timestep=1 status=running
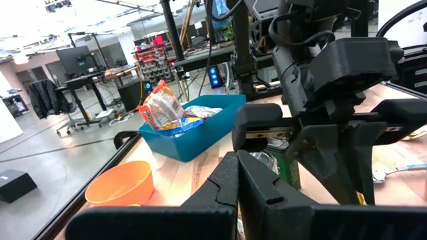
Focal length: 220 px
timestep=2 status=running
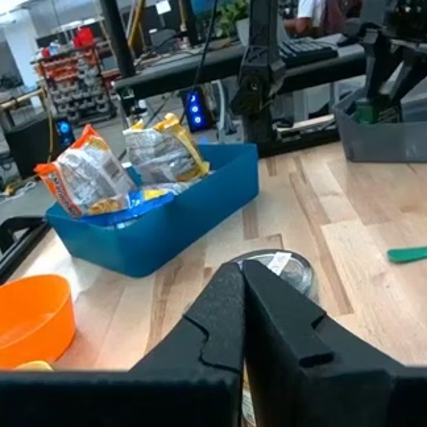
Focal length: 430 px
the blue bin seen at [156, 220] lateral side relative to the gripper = left
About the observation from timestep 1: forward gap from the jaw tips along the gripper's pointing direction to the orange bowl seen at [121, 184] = 26.9 cm
